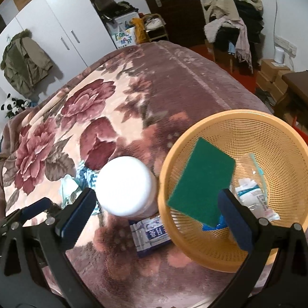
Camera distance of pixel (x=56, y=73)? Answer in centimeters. 123.3 centimeters.
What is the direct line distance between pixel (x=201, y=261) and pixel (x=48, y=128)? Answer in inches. 40.4 inches.
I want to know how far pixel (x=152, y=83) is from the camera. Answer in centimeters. 55.2 centimeters.
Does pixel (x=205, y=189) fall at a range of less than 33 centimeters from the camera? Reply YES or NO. YES.
